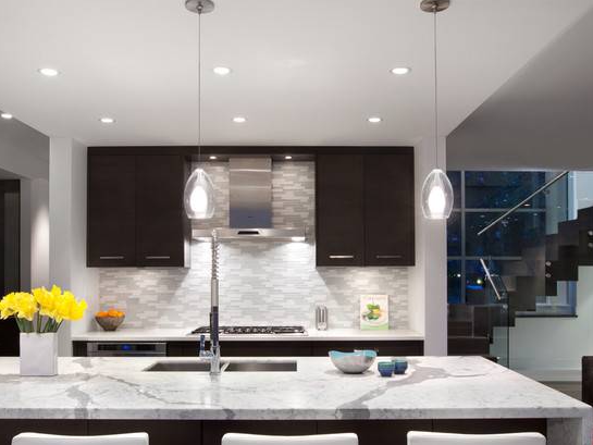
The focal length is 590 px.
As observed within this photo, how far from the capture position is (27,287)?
750 cm

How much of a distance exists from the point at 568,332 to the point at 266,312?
5129 millimetres

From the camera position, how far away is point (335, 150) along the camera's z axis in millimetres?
5369

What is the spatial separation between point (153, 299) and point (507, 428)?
3.74 m

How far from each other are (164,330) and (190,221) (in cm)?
103

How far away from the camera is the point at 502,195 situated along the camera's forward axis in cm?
849

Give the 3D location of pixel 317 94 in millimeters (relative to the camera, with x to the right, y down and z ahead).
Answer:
(131, -810, 3844)

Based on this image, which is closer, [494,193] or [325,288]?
[325,288]

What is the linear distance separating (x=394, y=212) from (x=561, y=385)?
14.5 ft

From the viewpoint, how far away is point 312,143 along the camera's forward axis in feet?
17.3

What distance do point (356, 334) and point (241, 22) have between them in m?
2.93

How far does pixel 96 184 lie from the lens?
5.34 metres

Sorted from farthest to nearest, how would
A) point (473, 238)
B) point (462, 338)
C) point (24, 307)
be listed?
point (473, 238)
point (462, 338)
point (24, 307)

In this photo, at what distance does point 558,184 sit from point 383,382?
711cm

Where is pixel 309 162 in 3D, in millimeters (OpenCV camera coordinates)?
(121, -550, 5590)

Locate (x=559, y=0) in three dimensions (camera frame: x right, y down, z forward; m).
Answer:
(1.08, -0.90, 2.51)

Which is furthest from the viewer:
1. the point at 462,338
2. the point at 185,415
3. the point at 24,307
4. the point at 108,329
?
the point at 462,338

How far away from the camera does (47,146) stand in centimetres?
680

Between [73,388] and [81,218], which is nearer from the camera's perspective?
[73,388]

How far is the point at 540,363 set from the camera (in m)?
8.32

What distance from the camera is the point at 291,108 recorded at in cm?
417

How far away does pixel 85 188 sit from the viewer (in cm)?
534

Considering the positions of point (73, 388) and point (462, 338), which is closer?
point (73, 388)
